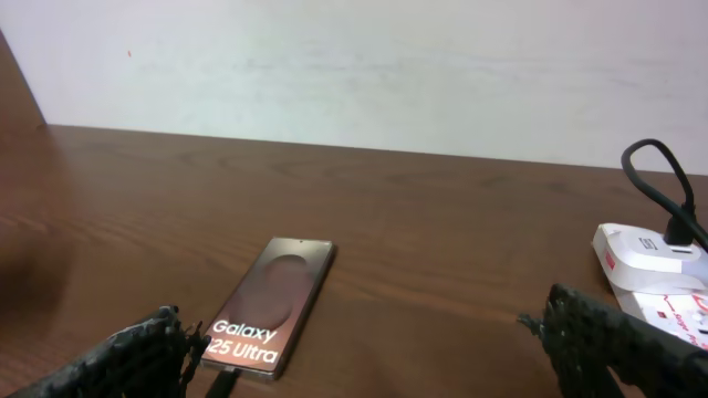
The phone located at <277, 299> closer than 20cm to the fingertips? Nope.
Which way to the socket located at <648, 260> from the tool tip, left or right? Tell me briefly. Easy: right.
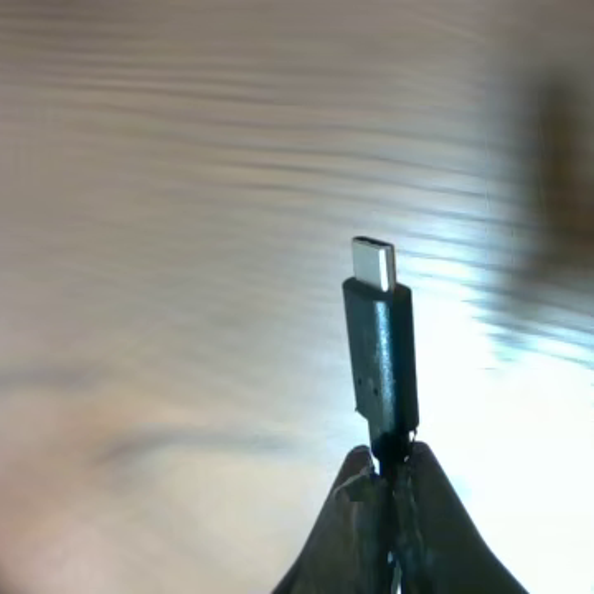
The charger located at <380, 337> closer than 5cm to the fingertips? Yep.
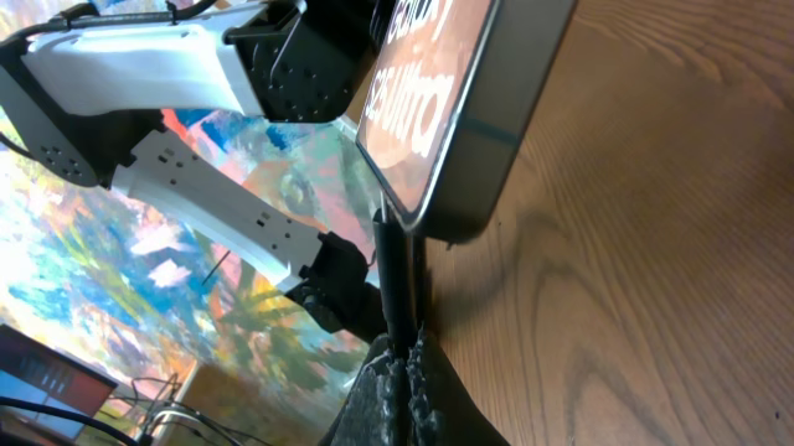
The charger located at <390, 268> closer than 1.3cm to the fingertips? Nope.
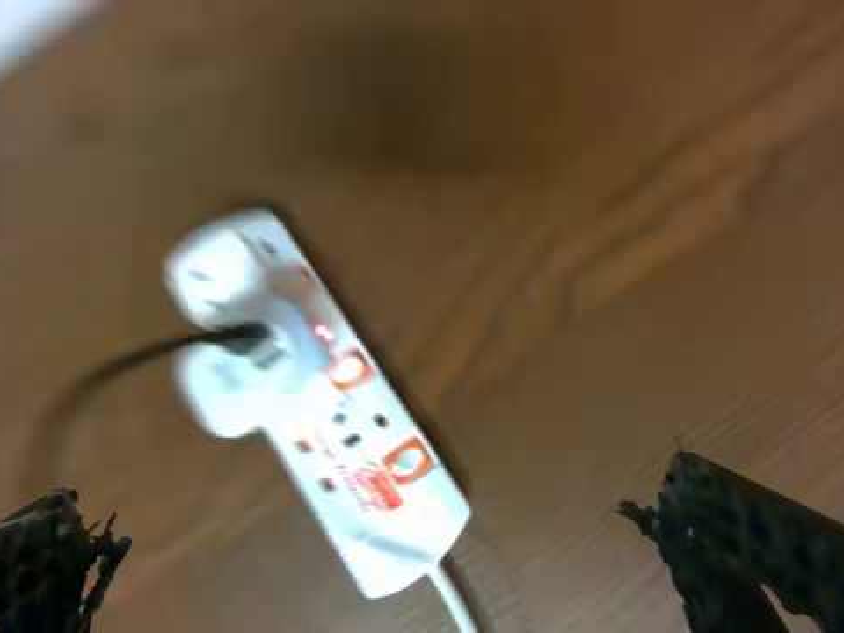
The socket located at <320, 431> closer than 39cm to the fingertips? Yep.
